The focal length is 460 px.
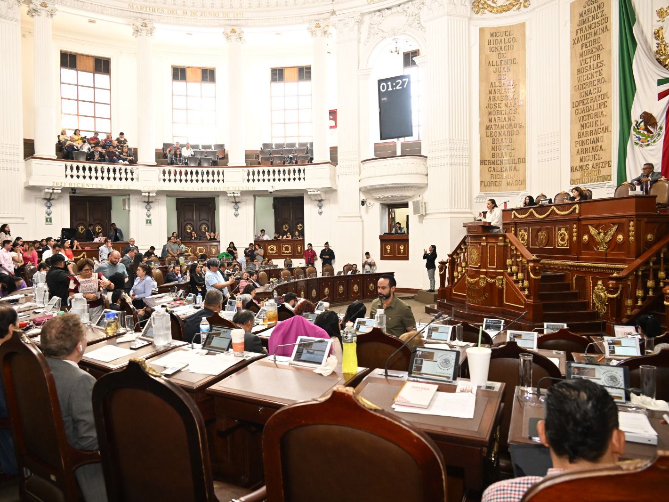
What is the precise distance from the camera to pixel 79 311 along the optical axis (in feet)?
16.3

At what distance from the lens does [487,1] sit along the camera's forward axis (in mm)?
14647

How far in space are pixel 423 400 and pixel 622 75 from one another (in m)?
12.1

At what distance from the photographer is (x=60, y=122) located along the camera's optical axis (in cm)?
1768

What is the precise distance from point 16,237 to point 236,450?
42.9 ft

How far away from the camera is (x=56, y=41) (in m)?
17.4

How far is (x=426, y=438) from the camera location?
138 cm

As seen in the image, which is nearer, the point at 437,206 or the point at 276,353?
the point at 276,353

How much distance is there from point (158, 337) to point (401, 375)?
202cm

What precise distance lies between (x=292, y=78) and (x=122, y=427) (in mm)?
19983

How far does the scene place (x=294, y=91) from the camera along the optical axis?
20159mm

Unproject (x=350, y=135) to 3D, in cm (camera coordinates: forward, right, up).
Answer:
(1665, 55, 417)

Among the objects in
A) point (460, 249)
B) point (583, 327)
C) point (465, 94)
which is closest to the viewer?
point (583, 327)

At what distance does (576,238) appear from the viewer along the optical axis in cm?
857

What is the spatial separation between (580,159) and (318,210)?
8849mm

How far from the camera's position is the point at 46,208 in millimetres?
14918

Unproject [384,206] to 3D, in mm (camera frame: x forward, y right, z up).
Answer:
(16783, 1825, 1637)

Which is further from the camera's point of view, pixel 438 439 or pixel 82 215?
pixel 82 215

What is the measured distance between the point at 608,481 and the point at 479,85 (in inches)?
610

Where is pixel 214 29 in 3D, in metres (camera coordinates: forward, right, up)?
(17.49, -4.61, 8.50)

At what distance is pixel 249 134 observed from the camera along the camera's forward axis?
65.7 ft

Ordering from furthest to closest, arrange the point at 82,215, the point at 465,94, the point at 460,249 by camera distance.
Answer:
the point at 82,215
the point at 465,94
the point at 460,249

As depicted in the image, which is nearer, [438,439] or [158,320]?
[438,439]
